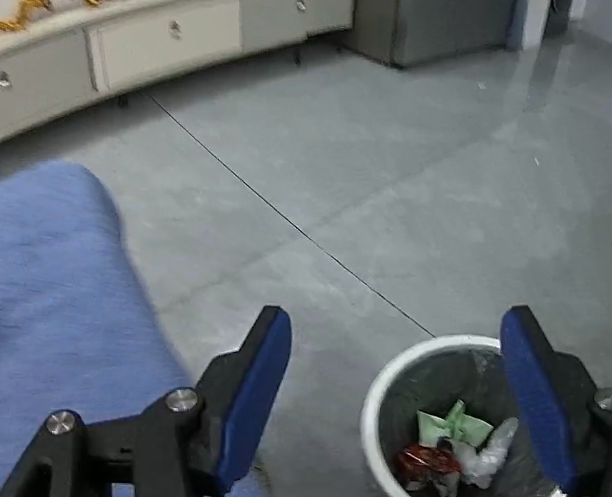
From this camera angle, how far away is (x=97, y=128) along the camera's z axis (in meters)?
1.421

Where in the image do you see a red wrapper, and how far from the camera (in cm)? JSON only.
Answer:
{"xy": [425, 460], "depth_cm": 51.9}

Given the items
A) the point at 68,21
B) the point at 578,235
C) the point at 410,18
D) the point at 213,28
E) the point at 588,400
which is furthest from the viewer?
the point at 410,18

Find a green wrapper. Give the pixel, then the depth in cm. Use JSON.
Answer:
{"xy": [451, 425], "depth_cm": 55.2}

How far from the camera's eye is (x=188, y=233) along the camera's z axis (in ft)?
3.399

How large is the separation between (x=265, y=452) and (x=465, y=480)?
1.023 ft

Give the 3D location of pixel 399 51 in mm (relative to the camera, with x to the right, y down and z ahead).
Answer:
(384, -849, 1731)

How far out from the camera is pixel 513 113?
1.541 m

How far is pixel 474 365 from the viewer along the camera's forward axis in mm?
498

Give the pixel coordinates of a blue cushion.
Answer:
[18, 246]

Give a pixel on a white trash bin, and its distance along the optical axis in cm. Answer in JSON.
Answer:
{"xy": [378, 460], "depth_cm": 39.5}

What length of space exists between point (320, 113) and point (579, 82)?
1502 mm

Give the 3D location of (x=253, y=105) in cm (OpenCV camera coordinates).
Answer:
(-20.5, -51.1, 153.3)

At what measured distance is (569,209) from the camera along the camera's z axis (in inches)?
43.18

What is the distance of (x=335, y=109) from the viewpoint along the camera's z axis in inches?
59.74

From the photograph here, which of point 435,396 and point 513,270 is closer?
point 435,396

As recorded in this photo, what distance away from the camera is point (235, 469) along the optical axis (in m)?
0.080

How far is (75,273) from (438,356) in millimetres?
397

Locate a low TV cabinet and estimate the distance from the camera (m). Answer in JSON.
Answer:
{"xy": [139, 53], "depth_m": 1.348}

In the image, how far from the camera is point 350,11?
70.62 inches

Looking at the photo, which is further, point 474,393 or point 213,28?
point 213,28

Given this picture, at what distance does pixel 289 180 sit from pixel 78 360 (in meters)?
0.982
